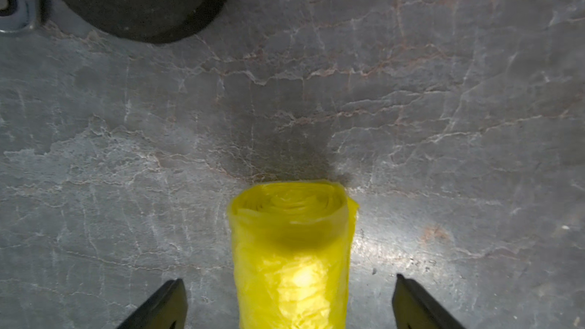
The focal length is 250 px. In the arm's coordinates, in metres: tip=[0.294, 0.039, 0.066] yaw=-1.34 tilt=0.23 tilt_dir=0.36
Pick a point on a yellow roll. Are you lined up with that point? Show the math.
Yellow roll: pixel (292, 221)
Spot straight below the gripper: (285, 270)
Offset right in the image ≈ 0.003 m
Offset up in the image ≈ 0.019 m
Image right, in the arm's axes = (cos(yaw), sin(yaw)) = (cos(-1.34), sin(-1.34)) = (0.229, -0.973)
Image up, in the arm's axes = (-sin(yaw), cos(yaw)) = (0.973, 0.229)
Move = offset right × image right + offset up × image up = 0.003 × (0.229, -0.973) + 0.019 × (0.973, 0.229) = (0.019, 0.001) m
Goal = tip + move = (0.294, 0.039) + (0.019, 0.001) = (0.313, 0.040) m
Distance to move = √(0.019² + 0.001²) = 0.019 m
Lined up (within 0.02 m)? 0.019 < 0.02, so yes
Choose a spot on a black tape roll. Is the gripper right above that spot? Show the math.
Black tape roll: pixel (157, 6)
Spot straight below the gripper: (285, 270)
Offset right in the image ≈ -0.056 m
Offset up in the image ≈ 0.106 m
Image right, in the arm's axes = (cos(yaw), sin(yaw)) = (cos(-1.34), sin(-1.34)) = (0.229, -0.973)
Image up, in the arm's axes = (-sin(yaw), cos(yaw)) = (0.973, 0.229)
Move = offset right × image right + offset up × image up = -0.056 × (0.229, -0.973) + 0.106 × (0.973, 0.229) = (0.090, 0.079) m
Goal = tip + move = (0.294, 0.039) + (0.090, 0.079) = (0.384, 0.118) m
Distance to move = √(0.090² + 0.079²) = 0.120 m
Lined up (within 0.02 m)? 0.120 ≥ 0.02, so no
